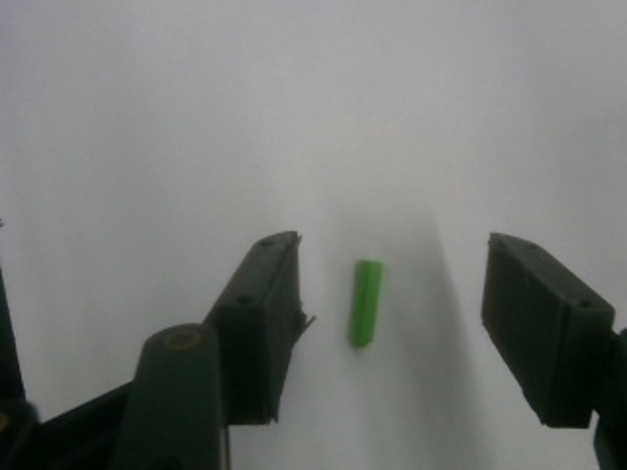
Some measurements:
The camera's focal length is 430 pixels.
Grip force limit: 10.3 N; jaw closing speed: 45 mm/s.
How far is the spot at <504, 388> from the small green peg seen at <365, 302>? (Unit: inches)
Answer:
about 2.0 inches
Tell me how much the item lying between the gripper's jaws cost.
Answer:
The photo can't show what it cost, so I can't tell.
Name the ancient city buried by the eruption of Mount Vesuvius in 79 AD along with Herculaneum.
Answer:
Pompeii
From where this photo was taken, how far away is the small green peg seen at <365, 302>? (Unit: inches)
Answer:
about 5.0 inches
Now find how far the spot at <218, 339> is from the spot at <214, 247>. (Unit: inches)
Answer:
about 2.6 inches
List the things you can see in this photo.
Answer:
I can see a small green stick-like piece, the dark jaws of a gripper, and a plain whitish surface.
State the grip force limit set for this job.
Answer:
The grip force limit is 10.3 N.
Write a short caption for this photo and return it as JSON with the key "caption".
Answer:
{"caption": "A small green peg on a pale surface between two dark gripper jaws"}
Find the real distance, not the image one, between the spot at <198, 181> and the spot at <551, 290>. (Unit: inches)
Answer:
about 4.2 inches
